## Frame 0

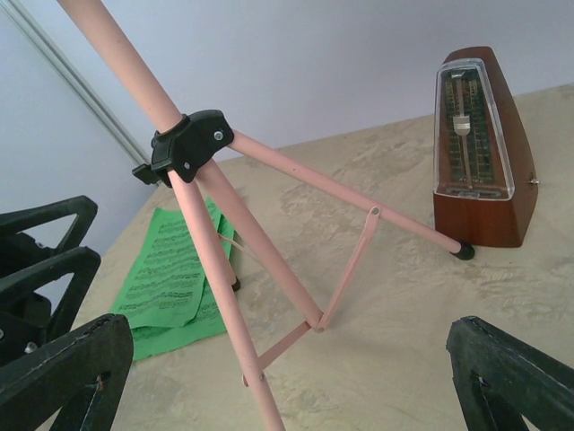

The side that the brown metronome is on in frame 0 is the right.
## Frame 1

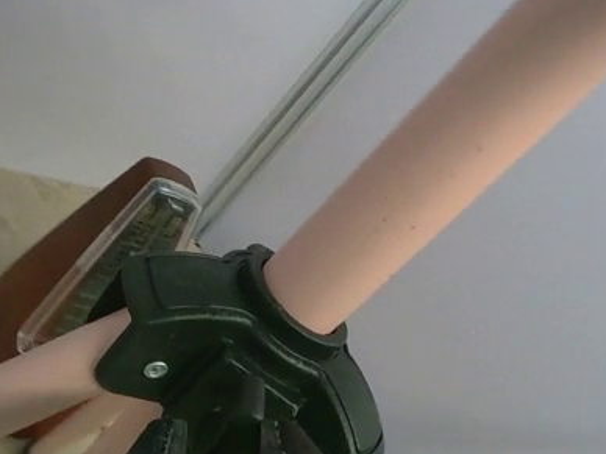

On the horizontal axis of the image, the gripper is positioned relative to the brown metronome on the right.
